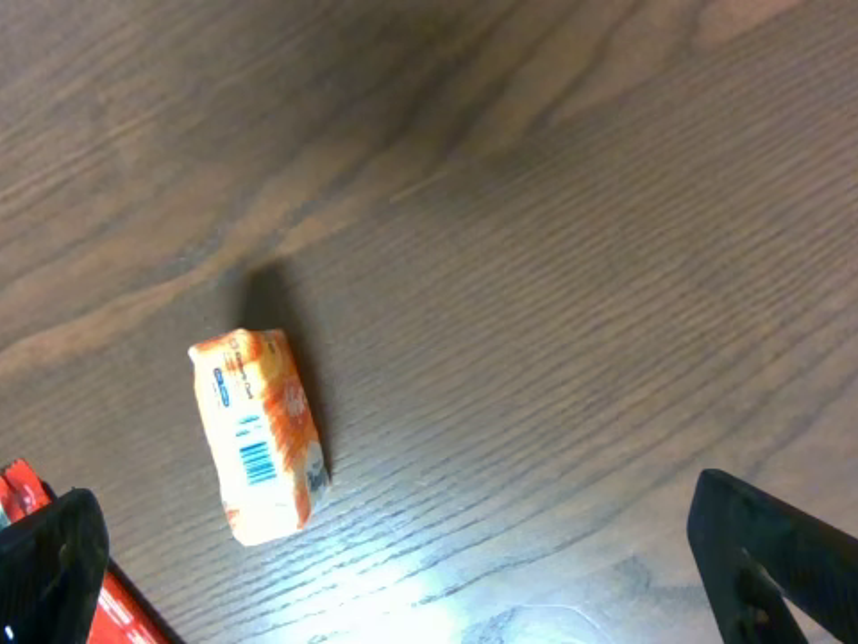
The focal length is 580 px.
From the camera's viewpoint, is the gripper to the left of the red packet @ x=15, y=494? no
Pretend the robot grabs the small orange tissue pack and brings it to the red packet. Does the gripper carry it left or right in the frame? left
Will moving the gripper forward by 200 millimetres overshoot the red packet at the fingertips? yes
